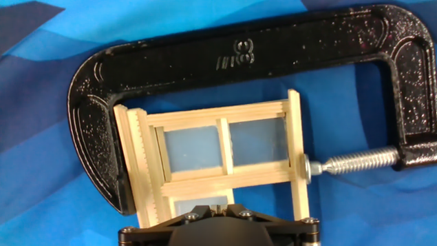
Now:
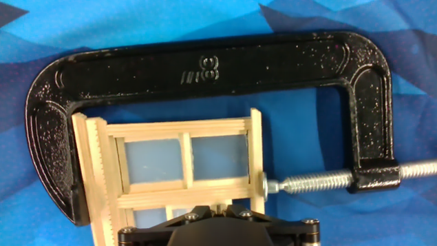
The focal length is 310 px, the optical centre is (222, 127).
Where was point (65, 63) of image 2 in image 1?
[102, 57]
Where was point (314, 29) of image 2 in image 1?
[350, 4]
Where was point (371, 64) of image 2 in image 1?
[412, 36]
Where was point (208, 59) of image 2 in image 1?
[242, 43]
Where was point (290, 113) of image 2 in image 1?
[329, 92]
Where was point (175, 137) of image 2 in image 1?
[213, 124]
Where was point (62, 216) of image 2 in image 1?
[108, 207]
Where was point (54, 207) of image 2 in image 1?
[100, 198]
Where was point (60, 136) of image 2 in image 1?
[102, 129]
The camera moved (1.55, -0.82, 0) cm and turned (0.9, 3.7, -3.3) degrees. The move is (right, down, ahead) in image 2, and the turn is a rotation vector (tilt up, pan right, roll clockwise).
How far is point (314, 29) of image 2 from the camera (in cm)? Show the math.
Same point in image 1: (350, 4)
Lens distortion: small
Without the rotation = (350, 4) rotated by (-0.9, -3.7, 3.3) degrees = (333, 19)
Shift in x = 333 - 314 = 19 px
Pixels from centre = 333 - 222 = 111 px
Depth = (focal length * move right - pixels from centre * move ahead) / shift = (310 * 1.55 - 111 * 0) / 19 = (480.5 - 0) / 19 = 480.5 / 19 = 25.3 cm
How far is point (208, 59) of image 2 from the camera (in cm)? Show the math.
Same point in image 1: (242, 43)
Lens distortion: small
Without the rotation = (242, 43) rotated by (-0.9, -3.7, 3.3) degrees = (227, 49)
Shift in x = 227 - 208 = 19 px
Pixels from centre = 227 - 222 = 5 px
Depth = (focal length * move right - pixels from centre * move ahead) / shift = (310 * 1.55 - 5 * 0) / 19 = (480.5 - 0) / 19 = 480.5 / 19 = 25.3 cm
